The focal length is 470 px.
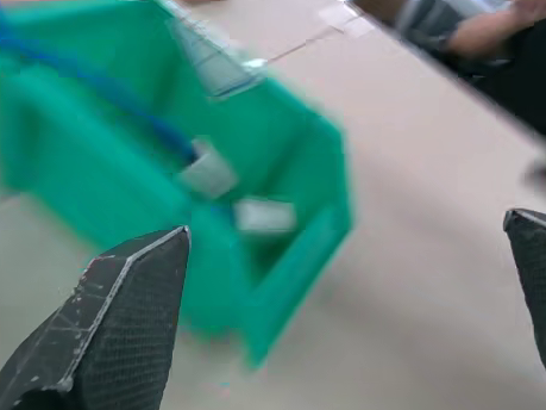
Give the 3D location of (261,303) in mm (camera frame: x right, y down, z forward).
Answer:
(-5, 41, 197)

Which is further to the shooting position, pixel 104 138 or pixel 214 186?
pixel 214 186

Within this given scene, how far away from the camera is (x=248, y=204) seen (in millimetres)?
271

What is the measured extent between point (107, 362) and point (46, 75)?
6.58 inches

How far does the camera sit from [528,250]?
8.7cm

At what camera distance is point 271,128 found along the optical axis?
0.901 ft

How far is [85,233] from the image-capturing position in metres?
0.229

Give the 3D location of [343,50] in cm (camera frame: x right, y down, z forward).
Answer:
(8.0, -17.4, 53.1)

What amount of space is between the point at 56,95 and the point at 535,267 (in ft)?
0.596

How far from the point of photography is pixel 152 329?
80 millimetres

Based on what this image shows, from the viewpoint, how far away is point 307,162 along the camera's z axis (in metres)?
0.272

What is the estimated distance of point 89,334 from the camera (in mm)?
63

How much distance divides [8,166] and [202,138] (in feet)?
0.352

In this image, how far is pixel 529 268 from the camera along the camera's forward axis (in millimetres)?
87

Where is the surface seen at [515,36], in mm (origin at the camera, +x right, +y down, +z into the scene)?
(466, -325, 877)

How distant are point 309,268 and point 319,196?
0.060m

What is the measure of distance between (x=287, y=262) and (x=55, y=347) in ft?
0.506

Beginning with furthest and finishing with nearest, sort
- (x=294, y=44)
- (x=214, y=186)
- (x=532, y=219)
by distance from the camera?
(x=294, y=44), (x=214, y=186), (x=532, y=219)

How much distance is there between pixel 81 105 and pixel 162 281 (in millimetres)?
134

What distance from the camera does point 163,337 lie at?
84mm

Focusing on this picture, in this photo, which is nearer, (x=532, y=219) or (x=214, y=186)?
(x=532, y=219)

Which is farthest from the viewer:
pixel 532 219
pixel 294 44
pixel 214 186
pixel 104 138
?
pixel 294 44

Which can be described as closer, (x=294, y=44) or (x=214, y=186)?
(x=214, y=186)
